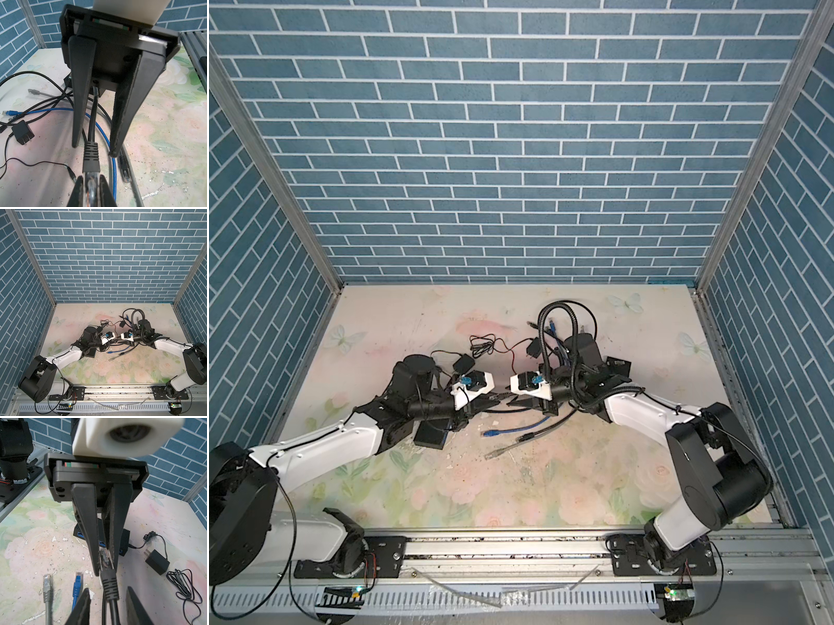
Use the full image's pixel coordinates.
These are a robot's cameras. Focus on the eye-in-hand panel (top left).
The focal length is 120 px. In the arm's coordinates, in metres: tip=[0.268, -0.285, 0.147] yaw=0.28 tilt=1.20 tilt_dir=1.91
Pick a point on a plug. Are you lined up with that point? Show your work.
Plug: pixel (91, 185)
Spot straight below the gripper: (89, 180)
Gap right in the image: about 0.004 m
Gap up in the image: about -0.006 m
Image right, in the arm's axes = (cos(yaw), sin(yaw)) = (cos(0.28), sin(0.28)) = (0.961, 0.276)
Image up, in the arm's axes = (-sin(yaw), cos(yaw)) = (-0.276, 0.961)
Move = gap right * image right + gap up * image up = 0.004 * (0.961, 0.276) + (-0.006) * (-0.276, 0.961) = (0.005, -0.005) m
New position = tip + move = (0.268, -0.285) + (0.005, -0.005) = (0.273, -0.290) m
Distance to move = sqrt(0.005^2 + (-0.005)^2) = 0.007 m
Lined up (within 0.02 m)? 0.007 < 0.02, so yes
